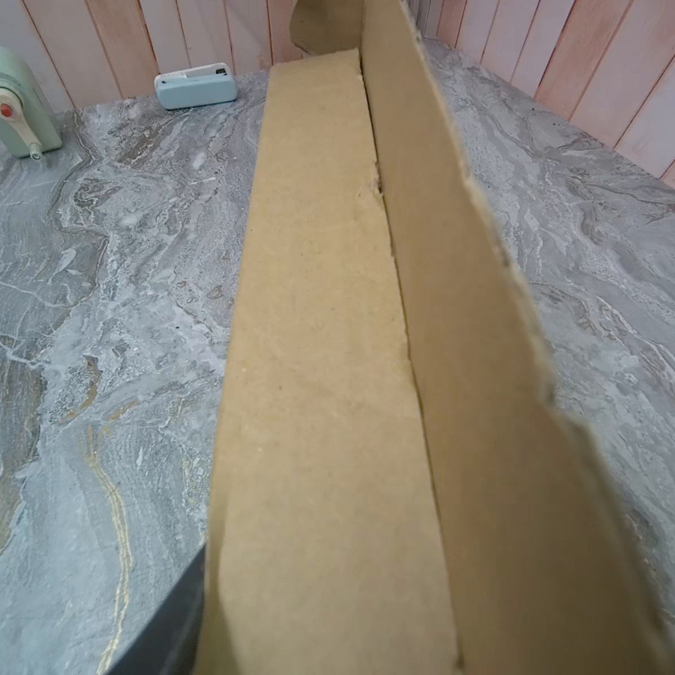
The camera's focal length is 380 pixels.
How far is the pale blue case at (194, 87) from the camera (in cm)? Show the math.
Actual size ≈ 10.2 cm
Edges: (156, 95), (234, 80)
Size in the image = sqrt((234 - 156)^2 + (95 - 80)^2) = 79 px
Depth = focal length * actual size / size in the image = 380 * 10.2 / 79 = 49.1 cm
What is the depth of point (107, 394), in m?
0.279
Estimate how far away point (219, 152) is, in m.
0.457
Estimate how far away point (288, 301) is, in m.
0.107
